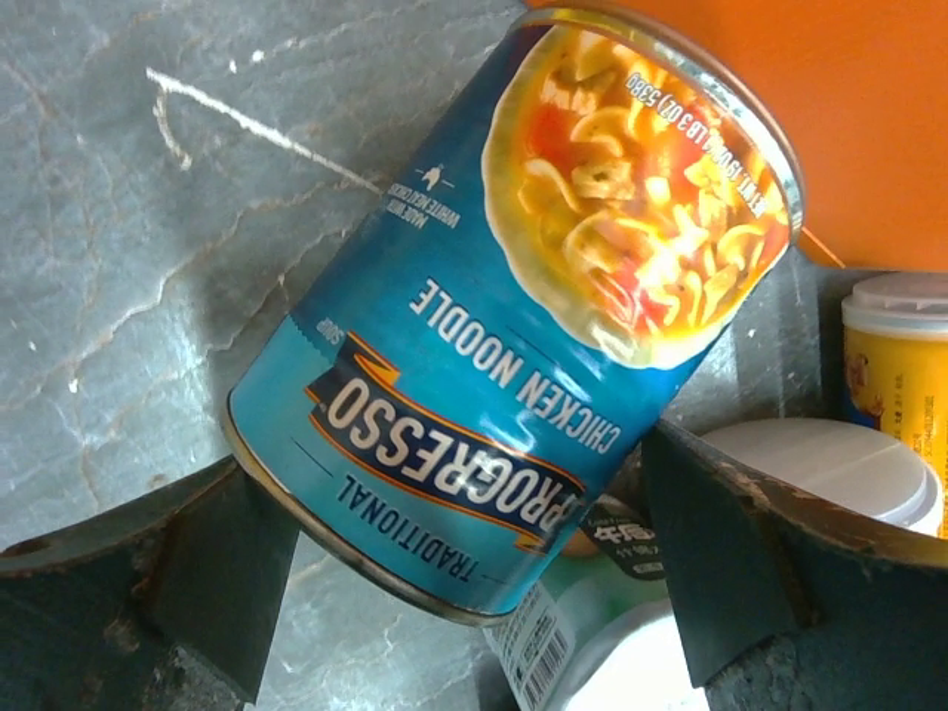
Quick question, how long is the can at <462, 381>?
Taking its longest dimension, the can at <462, 381> measures about 10.6 cm.
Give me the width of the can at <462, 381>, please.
For the can at <462, 381>, the width is 6.8 cm.
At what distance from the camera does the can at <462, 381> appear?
From the lens, the can at <462, 381> is about 9.6 cm away.
